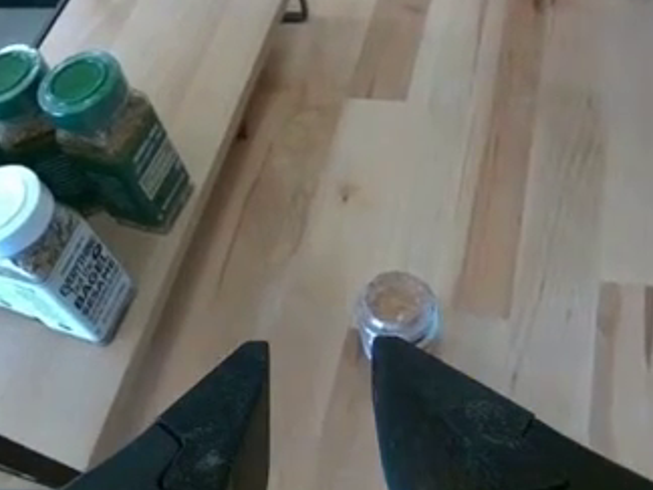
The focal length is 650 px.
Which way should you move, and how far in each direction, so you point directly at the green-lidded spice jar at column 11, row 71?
13.9 centimetres left, 2.9 centimetres up
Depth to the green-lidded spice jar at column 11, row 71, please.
34.2 centimetres
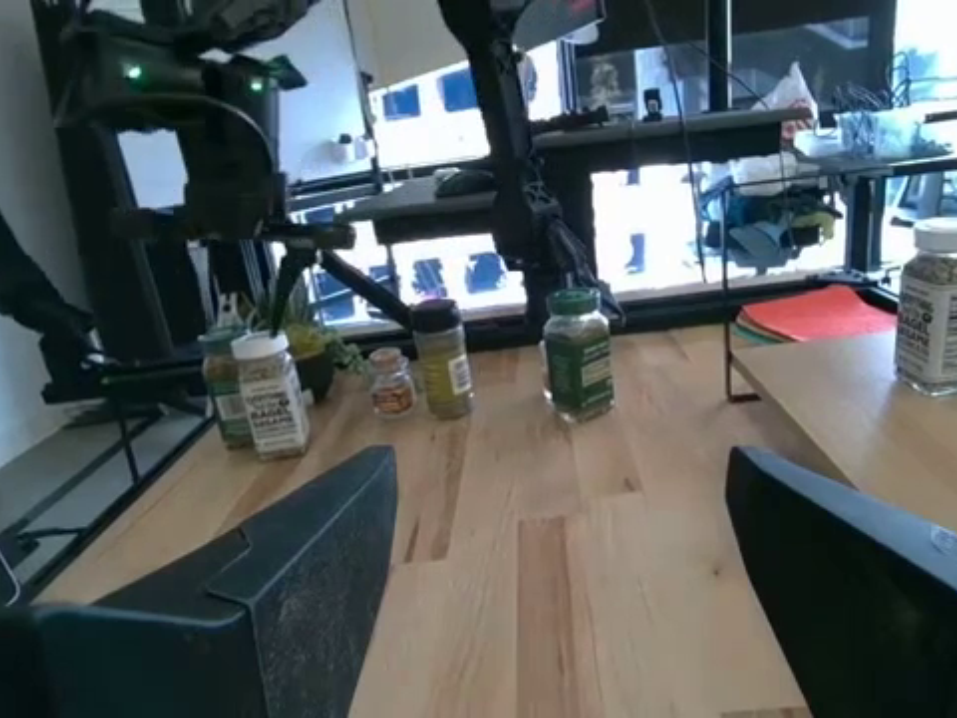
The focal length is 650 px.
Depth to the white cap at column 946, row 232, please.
38.8 centimetres
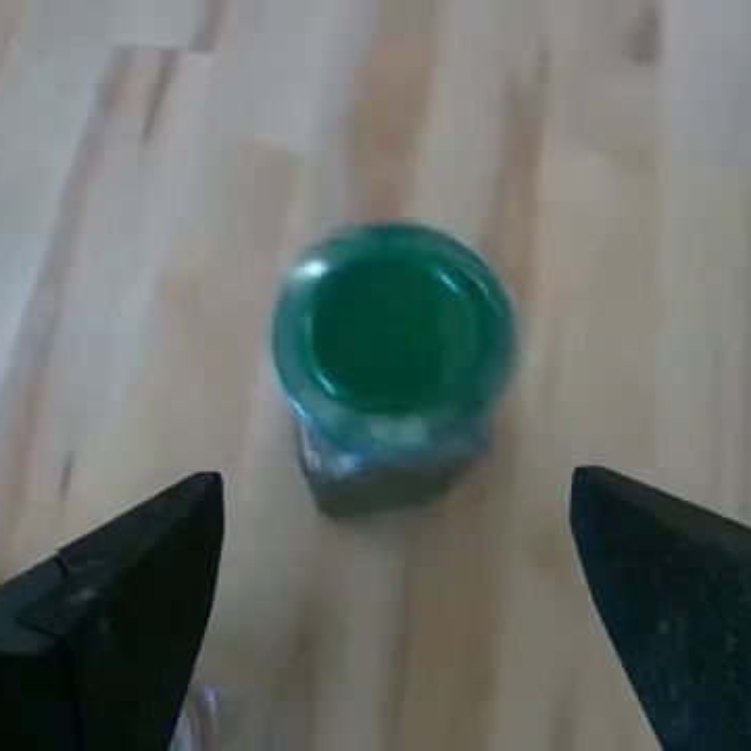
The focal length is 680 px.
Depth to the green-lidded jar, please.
12.2 centimetres
